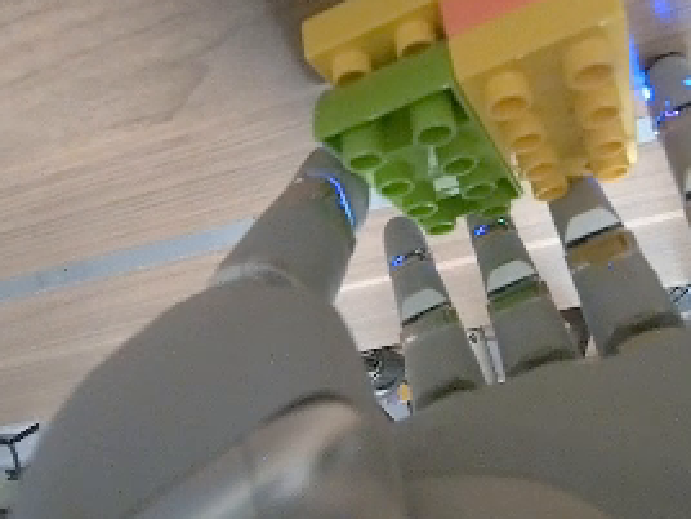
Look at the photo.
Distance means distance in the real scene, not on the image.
I want to know how far point column 243, row 42 is from point column 181, row 264.
=> About 13.7cm.
how far point column 6, row 89 from point column 163, row 272
=> Looks like 12.6cm.
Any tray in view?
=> no
What's the distance from my viewpoint to the legos at column 488, row 71?
=> It's 9.0cm away.
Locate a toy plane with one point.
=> I don't see any toy plane in this image.
